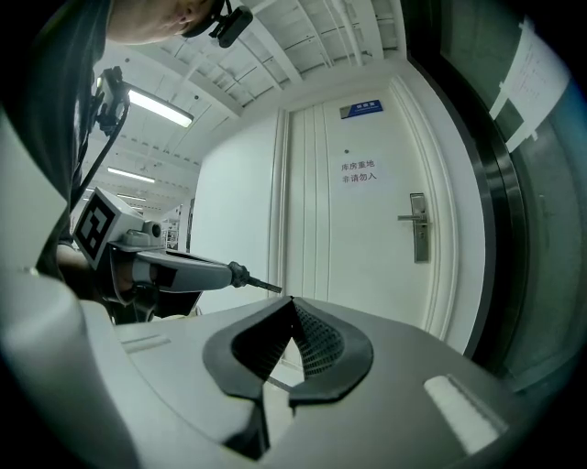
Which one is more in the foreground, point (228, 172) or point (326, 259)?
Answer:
Point (326, 259).
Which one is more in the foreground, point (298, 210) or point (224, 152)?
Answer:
Point (298, 210).
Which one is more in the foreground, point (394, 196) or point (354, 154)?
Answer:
Point (394, 196).
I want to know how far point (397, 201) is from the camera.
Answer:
57.2 cm.
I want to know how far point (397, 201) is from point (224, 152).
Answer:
172.0 cm.
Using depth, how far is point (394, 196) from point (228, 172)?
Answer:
138.5 cm.
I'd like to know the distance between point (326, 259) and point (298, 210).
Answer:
34.1 cm.
